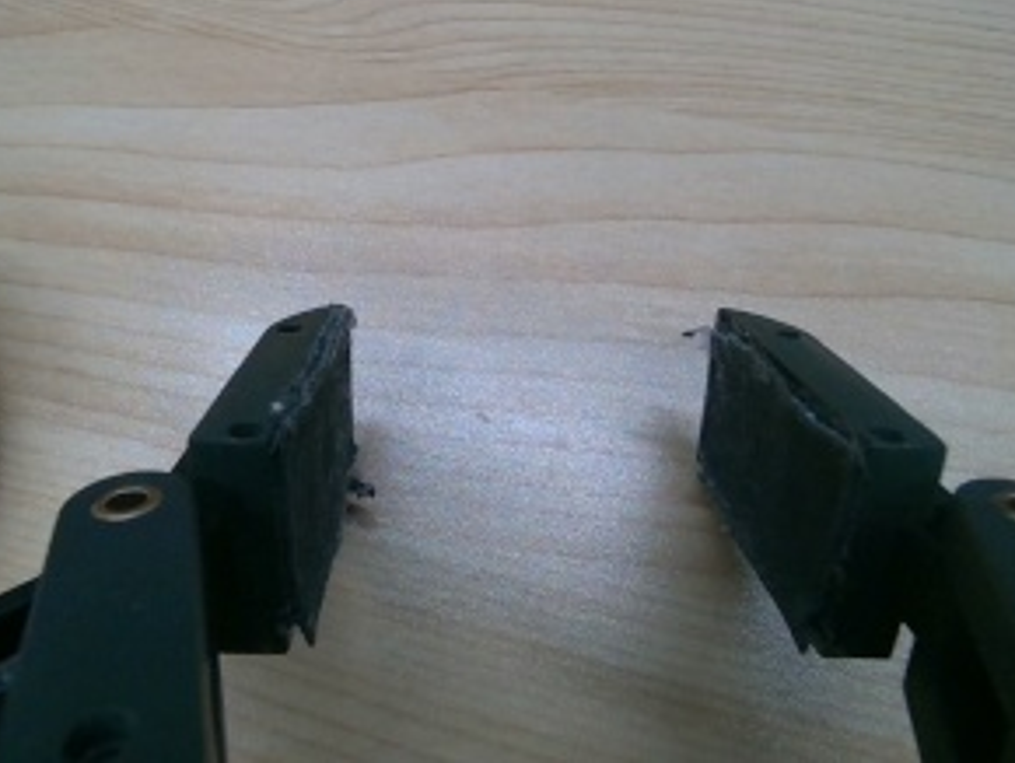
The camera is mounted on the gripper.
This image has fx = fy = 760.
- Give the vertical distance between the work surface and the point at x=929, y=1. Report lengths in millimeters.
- 0 millimetres
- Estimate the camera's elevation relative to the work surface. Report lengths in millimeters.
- 105 millimetres
